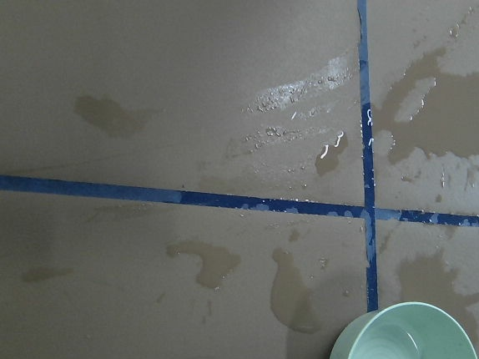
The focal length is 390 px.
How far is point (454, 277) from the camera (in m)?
0.351
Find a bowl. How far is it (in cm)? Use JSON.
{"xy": [406, 351], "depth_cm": 31.7}
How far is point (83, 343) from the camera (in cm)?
25.0
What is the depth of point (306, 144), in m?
0.325
